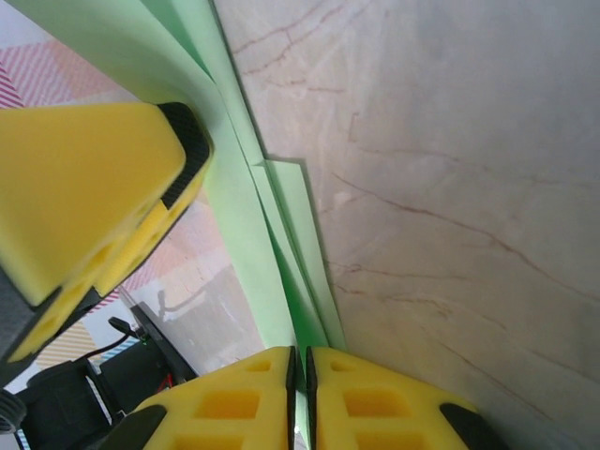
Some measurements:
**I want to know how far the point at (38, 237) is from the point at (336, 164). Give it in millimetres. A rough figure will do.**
52 mm

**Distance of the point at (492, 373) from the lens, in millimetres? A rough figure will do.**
56 mm

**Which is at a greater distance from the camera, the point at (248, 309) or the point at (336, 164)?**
The point at (248, 309)

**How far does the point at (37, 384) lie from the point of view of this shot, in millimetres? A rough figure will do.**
346 mm

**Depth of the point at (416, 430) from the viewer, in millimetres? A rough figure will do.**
56 mm

